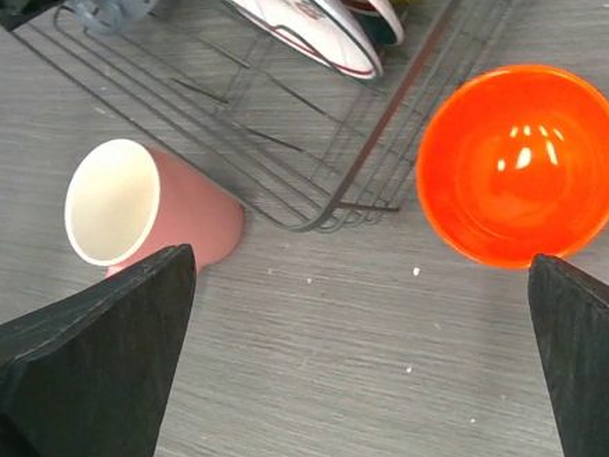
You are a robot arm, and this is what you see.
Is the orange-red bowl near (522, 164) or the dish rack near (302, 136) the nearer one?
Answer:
orange-red bowl
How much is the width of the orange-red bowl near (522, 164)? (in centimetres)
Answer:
11.1
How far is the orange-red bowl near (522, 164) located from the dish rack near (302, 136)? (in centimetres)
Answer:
17.9
